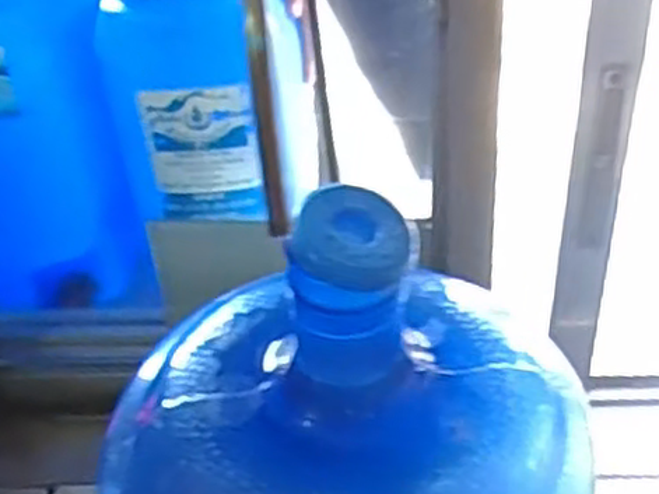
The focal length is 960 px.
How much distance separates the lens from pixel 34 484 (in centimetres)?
96.4

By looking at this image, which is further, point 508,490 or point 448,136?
point 448,136

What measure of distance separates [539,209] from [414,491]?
0.44m

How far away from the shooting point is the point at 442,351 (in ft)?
1.63

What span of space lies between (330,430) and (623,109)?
41.5 centimetres

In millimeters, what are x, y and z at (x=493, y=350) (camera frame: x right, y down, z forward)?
(87, 54, 503)

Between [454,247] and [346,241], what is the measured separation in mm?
503

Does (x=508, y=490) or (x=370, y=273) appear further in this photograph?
(x=508, y=490)

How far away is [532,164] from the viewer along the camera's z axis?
0.84 meters

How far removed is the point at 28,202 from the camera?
1.05 meters

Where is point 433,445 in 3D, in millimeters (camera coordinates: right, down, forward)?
(52, 98, 478)

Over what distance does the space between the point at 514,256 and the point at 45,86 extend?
1.577 ft

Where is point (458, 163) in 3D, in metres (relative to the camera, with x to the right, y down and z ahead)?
(0.116, -0.075, 0.846)

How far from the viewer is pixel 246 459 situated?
0.47m

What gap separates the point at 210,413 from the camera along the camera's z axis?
47.8 cm

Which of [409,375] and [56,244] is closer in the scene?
[409,375]

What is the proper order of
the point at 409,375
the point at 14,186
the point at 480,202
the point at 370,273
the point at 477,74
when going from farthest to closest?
the point at 14,186
the point at 480,202
the point at 477,74
the point at 409,375
the point at 370,273

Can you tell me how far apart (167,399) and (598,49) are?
1.464 feet

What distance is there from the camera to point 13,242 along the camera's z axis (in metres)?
1.06

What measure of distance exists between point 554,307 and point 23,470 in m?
0.54

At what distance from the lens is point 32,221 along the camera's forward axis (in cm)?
105.8

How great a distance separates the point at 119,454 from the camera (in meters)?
0.51

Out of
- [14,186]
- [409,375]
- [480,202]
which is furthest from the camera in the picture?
[14,186]
